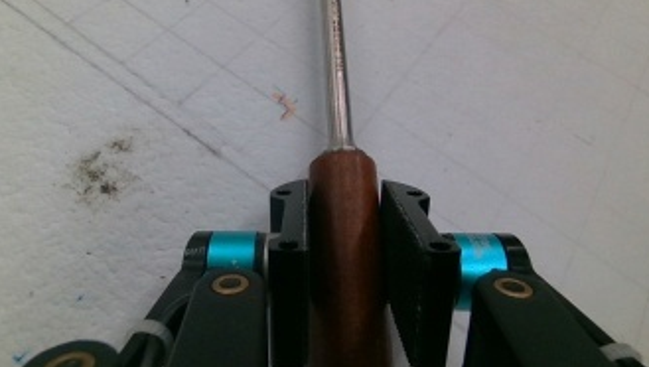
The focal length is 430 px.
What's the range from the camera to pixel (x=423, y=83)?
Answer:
14.9 centimeters
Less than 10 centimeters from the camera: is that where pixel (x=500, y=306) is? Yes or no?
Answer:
yes
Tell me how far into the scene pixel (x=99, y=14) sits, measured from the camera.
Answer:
13.7 centimeters
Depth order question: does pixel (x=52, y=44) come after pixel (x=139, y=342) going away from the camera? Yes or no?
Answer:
yes
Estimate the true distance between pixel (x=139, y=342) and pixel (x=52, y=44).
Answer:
11.1 centimeters
